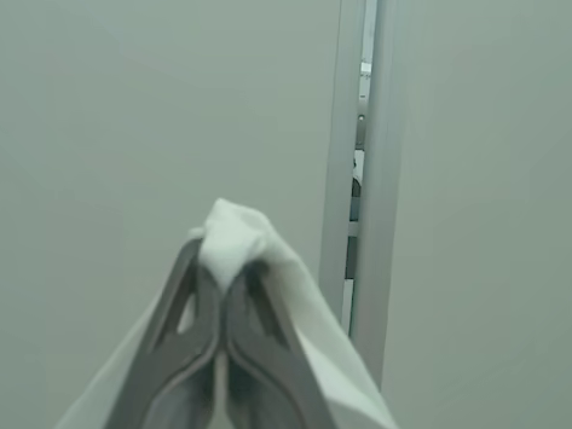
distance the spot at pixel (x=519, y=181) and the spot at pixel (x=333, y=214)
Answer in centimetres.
22 cm
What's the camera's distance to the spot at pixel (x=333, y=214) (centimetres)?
Its depth is about 63 cm.
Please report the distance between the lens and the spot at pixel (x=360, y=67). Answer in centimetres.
Roughly 64 cm from the viewpoint.
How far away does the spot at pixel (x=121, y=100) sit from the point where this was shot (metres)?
That's 0.56 m.
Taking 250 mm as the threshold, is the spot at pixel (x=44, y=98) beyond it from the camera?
Yes
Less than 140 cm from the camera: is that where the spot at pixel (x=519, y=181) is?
Yes
